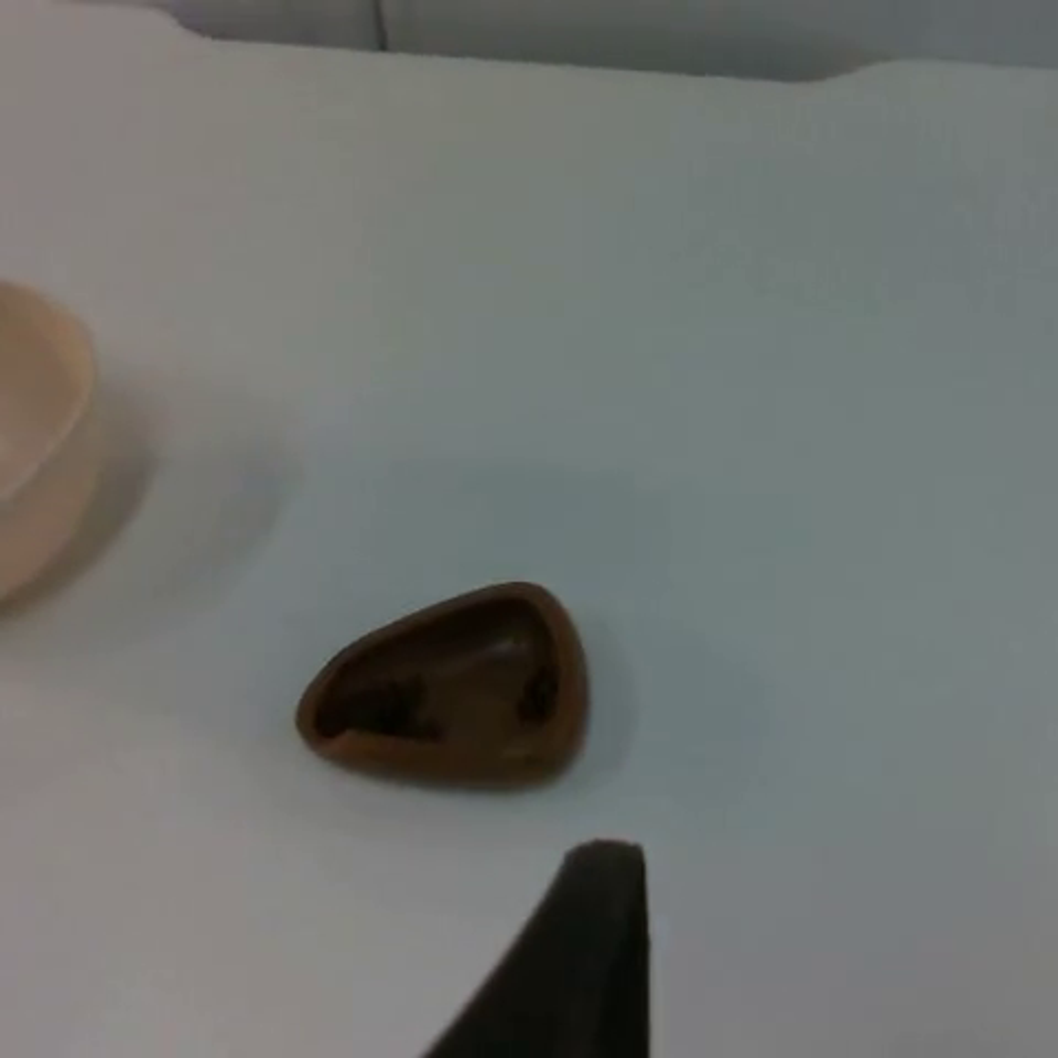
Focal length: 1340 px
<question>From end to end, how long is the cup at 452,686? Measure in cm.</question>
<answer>Roughly 9.4 centimetres.</answer>
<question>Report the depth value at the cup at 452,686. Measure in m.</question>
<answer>0.463 metres.</answer>
